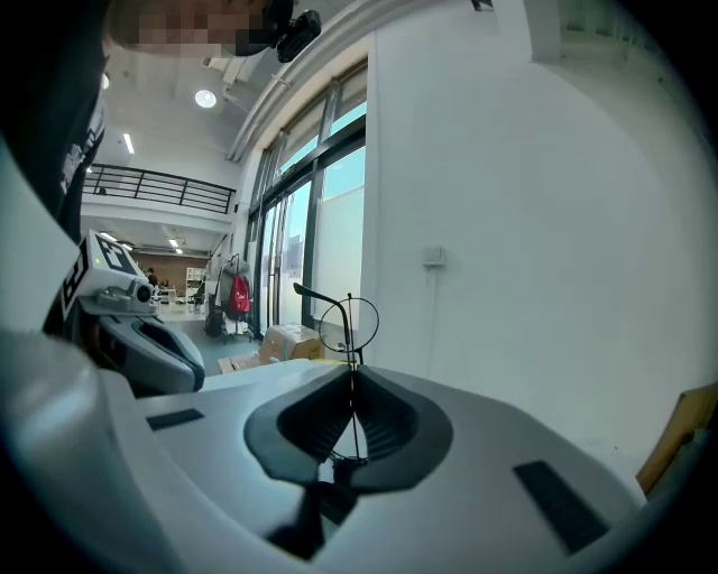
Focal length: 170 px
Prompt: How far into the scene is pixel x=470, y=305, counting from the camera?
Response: Its depth is about 0.56 m.

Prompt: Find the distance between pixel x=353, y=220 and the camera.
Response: About 1.40 m.

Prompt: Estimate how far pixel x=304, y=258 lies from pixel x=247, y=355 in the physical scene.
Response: roughly 1.08 m

